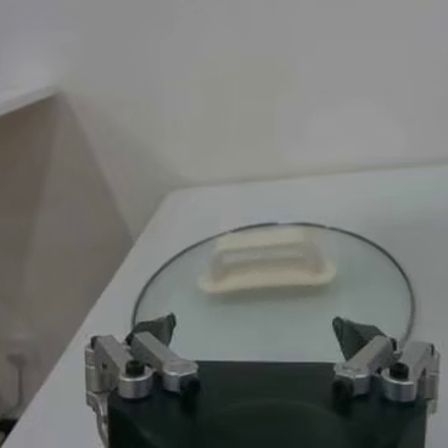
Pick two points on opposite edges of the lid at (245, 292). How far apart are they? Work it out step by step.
Real size ≈ 27.3 cm
Endpoints: (141, 292), (412, 292)
Apparent size = 412 - 141 = 271 px
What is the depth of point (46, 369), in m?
0.982
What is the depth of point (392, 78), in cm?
57.4
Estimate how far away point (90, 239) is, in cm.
78.0
